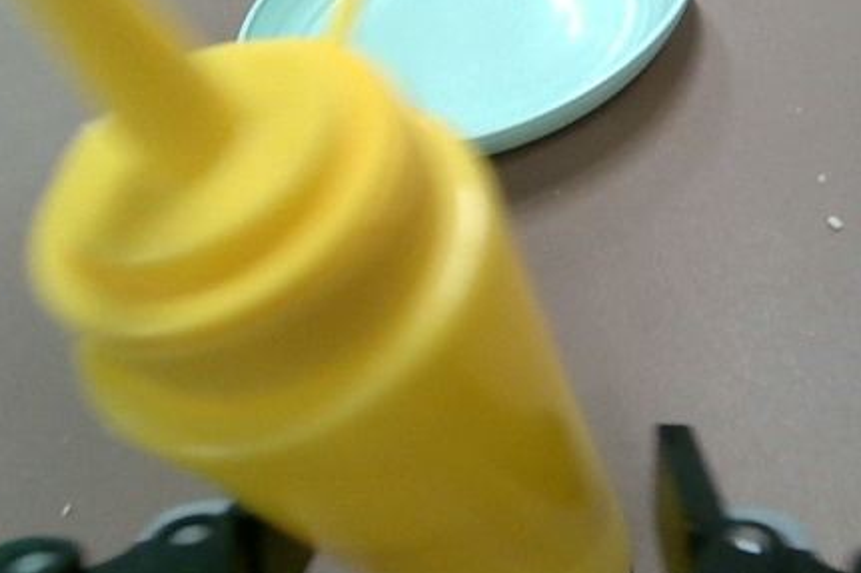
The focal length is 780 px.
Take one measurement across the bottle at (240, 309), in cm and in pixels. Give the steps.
Real size ≈ 4.3 cm
Edges: (154, 453), (381, 77)
Size in pixels = √((381 − 154)² + (453 − 77)²) = 439 px
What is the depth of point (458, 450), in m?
0.089
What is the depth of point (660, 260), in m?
0.239
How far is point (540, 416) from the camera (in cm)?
10.6
